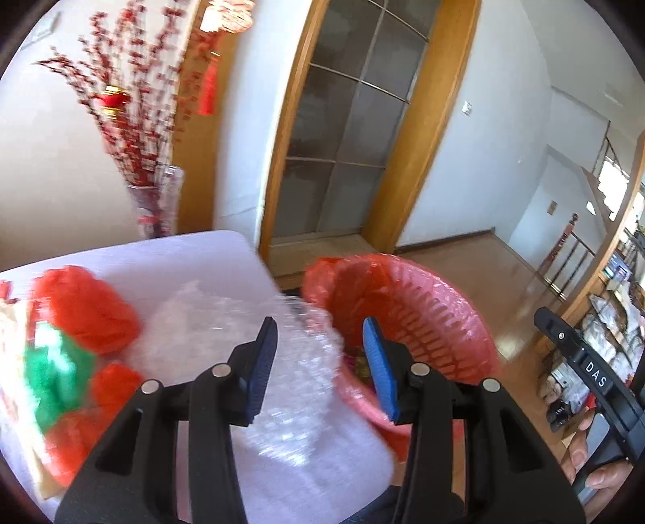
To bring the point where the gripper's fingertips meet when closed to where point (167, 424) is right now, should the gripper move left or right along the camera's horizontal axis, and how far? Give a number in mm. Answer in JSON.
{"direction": "left", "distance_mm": 47}

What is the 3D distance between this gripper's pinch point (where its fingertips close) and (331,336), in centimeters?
10.5

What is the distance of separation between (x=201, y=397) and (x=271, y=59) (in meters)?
0.884

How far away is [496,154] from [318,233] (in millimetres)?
1947

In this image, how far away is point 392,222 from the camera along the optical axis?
5.352 ft

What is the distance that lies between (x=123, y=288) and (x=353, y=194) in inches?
60.76

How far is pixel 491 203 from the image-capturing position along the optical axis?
2436 mm

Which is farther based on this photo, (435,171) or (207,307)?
(435,171)

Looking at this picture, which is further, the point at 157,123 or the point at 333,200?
the point at 333,200

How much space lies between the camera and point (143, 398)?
0.181ft

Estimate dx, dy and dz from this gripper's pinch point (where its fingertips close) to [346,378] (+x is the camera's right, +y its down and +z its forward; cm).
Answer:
(2.3, 7.1, 8.0)

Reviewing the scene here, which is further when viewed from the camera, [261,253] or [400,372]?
[261,253]

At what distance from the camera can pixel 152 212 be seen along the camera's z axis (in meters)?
0.414

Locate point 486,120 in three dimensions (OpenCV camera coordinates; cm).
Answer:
(129.9, -112.5, 137.6)

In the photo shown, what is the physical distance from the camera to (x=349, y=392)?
0.664 feet

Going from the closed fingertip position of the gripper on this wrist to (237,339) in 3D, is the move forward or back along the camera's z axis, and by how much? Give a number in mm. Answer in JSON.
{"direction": "forward", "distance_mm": 89}

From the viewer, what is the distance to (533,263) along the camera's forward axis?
3.274 metres

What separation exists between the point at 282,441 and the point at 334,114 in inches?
53.70

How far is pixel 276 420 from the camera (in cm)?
16.5

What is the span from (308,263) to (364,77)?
1.142m

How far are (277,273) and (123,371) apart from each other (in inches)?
48.08

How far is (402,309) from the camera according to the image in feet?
1.408

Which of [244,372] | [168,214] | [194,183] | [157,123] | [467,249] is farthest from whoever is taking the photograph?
[467,249]

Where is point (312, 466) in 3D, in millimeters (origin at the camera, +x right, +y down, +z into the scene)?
(-7, 161, 148)

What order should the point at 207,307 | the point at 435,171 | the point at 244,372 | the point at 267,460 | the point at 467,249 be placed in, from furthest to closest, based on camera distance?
1. the point at 467,249
2. the point at 435,171
3. the point at 207,307
4. the point at 267,460
5. the point at 244,372

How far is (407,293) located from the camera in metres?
0.415

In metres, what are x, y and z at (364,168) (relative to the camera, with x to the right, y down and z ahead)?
(0.282, -0.617, 1.514)
